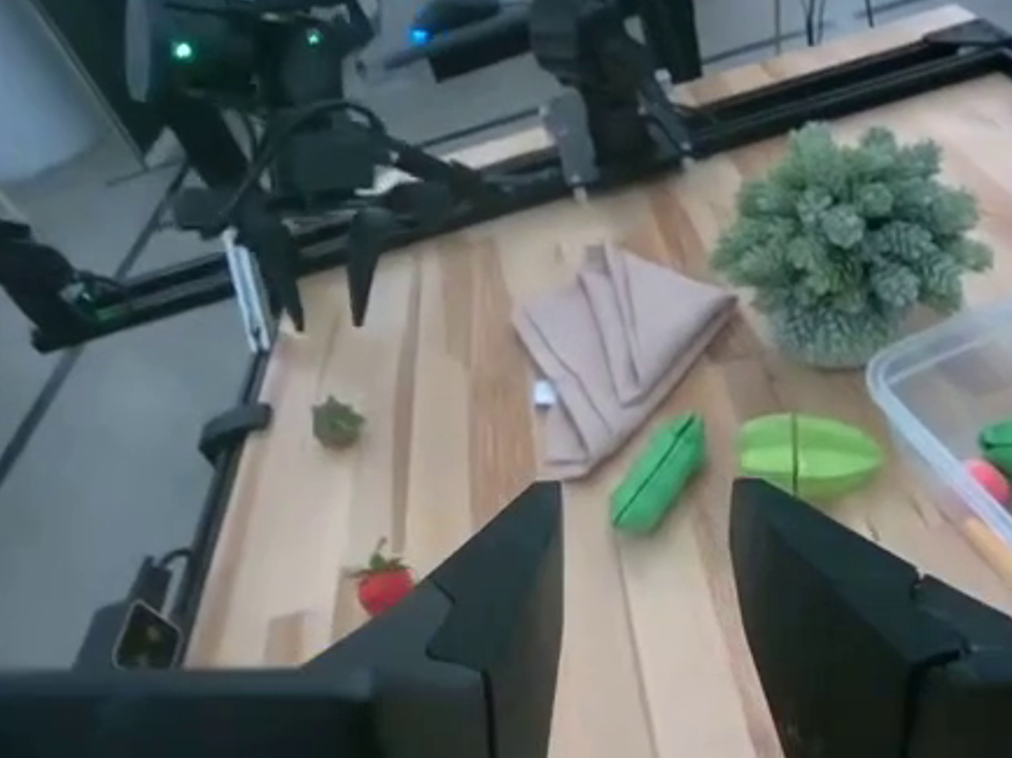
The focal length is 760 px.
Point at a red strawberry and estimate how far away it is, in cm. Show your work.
Pixel: (383, 581)
Edge pixels: (358, 598), (401, 562)
Size in pixels = √((401 − 358)² + (598 − 562)²) = 56 px
Physical size ≈ 3.0 cm
Distance = focal length × physical size ÷ size in pixels = 760 × 3.0 ÷ 56 = 40.7 cm
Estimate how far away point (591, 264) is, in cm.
61.9
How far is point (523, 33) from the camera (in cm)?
101.3
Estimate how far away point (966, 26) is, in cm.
75.5
